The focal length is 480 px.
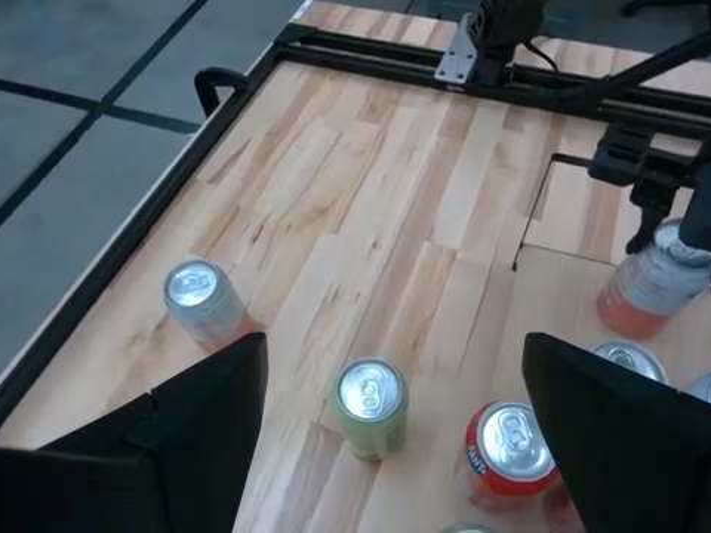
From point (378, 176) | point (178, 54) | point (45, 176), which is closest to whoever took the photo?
point (378, 176)

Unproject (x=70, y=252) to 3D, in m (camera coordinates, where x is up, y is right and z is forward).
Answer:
(0.049, -1.003, 1.669)

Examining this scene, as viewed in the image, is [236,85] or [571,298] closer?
[571,298]

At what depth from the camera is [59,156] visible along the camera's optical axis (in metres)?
1.94

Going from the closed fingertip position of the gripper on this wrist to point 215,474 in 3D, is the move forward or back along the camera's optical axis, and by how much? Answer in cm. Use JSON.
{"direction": "back", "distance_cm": 3.4}

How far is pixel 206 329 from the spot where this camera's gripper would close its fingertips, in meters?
0.41

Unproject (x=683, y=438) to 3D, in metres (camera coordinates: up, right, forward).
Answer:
(-0.022, 0.043, 0.062)

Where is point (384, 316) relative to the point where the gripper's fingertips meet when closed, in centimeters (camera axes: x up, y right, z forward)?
(-3.9, 2.5, 46.0)

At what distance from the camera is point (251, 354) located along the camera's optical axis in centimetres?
9.2

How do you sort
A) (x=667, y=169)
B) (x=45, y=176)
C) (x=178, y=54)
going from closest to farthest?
(x=667, y=169)
(x=45, y=176)
(x=178, y=54)

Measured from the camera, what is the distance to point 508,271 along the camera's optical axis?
595 millimetres

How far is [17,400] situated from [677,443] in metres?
0.64

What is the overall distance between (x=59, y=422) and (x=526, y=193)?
640 millimetres

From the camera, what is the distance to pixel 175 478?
0.06 m

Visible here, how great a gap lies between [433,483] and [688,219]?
0.32 meters

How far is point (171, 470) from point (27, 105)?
265.2cm

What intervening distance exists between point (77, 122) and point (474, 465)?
2.28m

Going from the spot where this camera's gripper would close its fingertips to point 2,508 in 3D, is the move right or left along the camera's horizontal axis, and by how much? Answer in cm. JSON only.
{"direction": "left", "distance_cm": 3.7}

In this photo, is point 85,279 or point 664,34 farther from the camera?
point 664,34

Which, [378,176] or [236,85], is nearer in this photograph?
[378,176]

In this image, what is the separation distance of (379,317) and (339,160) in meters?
0.27

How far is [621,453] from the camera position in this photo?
74 millimetres

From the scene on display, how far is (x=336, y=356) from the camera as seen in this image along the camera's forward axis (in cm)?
54.4

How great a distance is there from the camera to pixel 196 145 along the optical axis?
0.73 m

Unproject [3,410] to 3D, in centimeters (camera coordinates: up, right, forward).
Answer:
(-15.9, -38.8, 51.8)

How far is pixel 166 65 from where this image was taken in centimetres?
225.4

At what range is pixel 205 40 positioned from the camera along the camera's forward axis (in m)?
2.36
